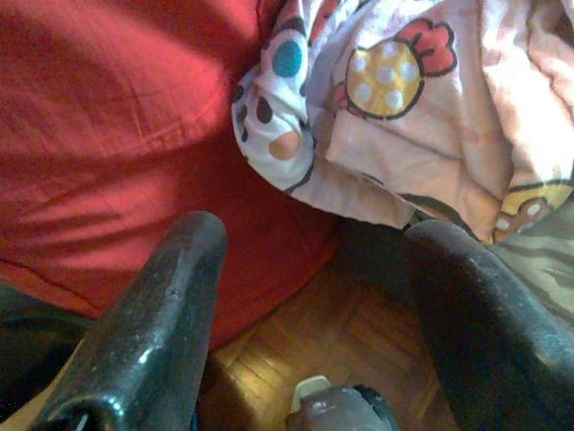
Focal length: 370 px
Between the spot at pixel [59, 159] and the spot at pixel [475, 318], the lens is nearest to the spot at pixel [475, 318].
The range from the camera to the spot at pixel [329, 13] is 29cm.
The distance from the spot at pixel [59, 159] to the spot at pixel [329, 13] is 23cm.
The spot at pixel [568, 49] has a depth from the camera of 25cm.
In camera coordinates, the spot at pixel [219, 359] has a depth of 60cm.
